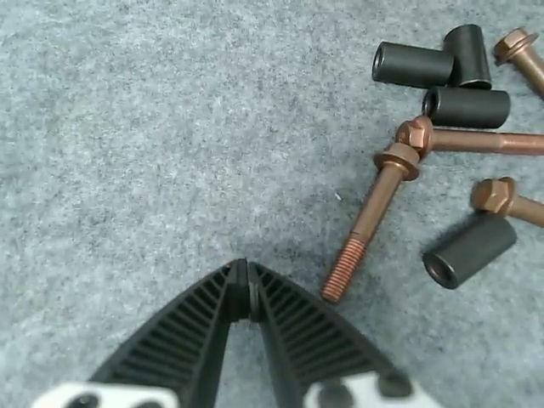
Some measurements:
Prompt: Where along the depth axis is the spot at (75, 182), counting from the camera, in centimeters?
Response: 17.1 cm

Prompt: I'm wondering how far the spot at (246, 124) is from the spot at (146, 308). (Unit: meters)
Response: 0.094 m

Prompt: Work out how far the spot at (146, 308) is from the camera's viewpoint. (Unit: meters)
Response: 0.155 m

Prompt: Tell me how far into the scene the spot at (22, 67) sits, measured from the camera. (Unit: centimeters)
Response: 18.9 cm

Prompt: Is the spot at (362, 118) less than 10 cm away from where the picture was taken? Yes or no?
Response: No

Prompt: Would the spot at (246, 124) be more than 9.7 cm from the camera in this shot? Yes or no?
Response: Yes

